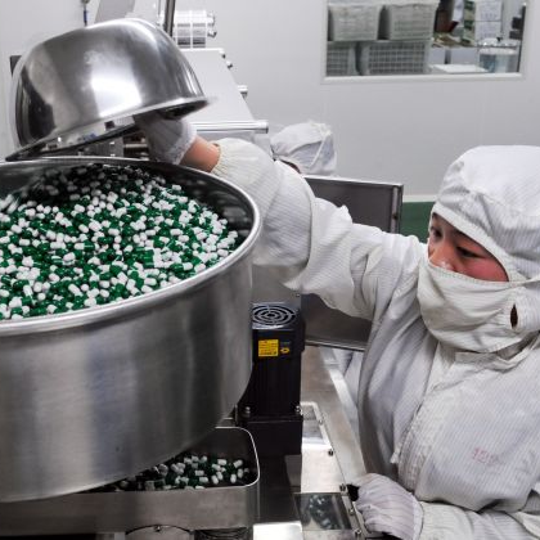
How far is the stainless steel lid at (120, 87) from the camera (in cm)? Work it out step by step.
Opposite edges: (7, 158), (207, 102)
Real size ≈ 19.9 cm
Apparent size = √((207 − 7)² + (158 − 102)²) = 208 px
Focal length ≈ 750 px
Depth = focal length × real size ÷ apparent size = 750 × 19.9 ÷ 208 = 71.8 cm
